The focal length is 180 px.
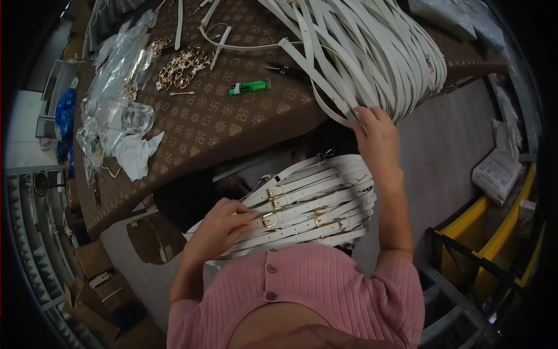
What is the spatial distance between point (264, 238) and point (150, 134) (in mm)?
358

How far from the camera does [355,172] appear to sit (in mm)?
391

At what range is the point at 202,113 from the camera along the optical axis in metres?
0.32

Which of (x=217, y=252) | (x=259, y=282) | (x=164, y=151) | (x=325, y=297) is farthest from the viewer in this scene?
(x=164, y=151)

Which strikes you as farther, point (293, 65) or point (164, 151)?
point (164, 151)

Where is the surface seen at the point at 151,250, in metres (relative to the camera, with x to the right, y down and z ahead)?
(-0.705, 0.420, 0.743)

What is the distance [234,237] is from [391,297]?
25.6 cm

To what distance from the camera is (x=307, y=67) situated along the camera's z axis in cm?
24.5

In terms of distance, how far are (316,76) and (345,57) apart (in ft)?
0.22

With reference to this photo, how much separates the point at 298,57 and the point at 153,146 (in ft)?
1.18

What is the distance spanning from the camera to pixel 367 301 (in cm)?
15.7

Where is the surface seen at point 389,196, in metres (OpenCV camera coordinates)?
(0.176, 0.034, 0.243)

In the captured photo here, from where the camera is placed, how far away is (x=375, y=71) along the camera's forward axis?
0.24 m

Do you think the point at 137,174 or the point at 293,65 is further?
the point at 137,174

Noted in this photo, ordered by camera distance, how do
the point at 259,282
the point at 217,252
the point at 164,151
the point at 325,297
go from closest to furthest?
the point at 325,297 → the point at 259,282 → the point at 217,252 → the point at 164,151

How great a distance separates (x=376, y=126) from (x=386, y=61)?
13.4cm

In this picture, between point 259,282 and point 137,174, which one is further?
point 137,174

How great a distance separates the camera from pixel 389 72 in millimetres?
227

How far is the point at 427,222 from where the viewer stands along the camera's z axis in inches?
35.32

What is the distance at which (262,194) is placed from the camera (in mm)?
359

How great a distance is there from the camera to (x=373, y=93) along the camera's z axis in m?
0.26

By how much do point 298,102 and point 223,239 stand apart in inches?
10.29

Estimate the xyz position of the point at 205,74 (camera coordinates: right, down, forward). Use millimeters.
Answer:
(-155, -214, 313)
